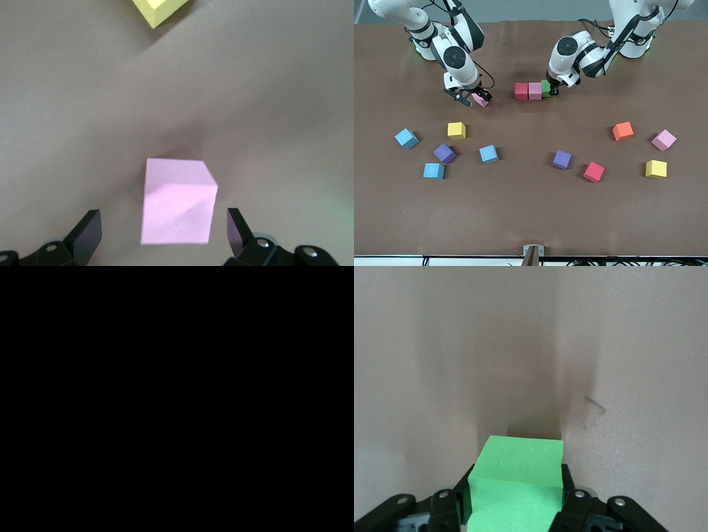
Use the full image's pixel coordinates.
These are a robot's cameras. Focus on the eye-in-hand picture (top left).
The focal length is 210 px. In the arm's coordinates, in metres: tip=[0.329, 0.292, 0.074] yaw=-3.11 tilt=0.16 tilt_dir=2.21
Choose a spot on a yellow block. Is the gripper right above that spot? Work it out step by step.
Yellow block: at (161, 8)
Spot straight below the gripper: (163, 202)
Gap right in the image ≈ 0.002 m
Gap up in the image ≈ 0.147 m
Image right, in the arm's axes = (cos(yaw), sin(yaw)) = (cos(-3.11), sin(-3.11)) = (-1.000, -0.032)
Image up, in the arm's axes = (-sin(yaw), cos(yaw)) = (0.032, -1.000)
Move = gap right × image right + gap up × image up = 0.002 × (-1.000, -0.032) + 0.147 × (0.032, -1.000) = (0.003, -0.147) m
New position = tip + move = (0.329, 0.292) + (0.003, -0.147) = (0.332, 0.145) m
Distance to move = √(0.003² + (-0.147)²) = 0.147 m
Lined up (within 0.02 m)? 0.147 ≥ 0.02, so no
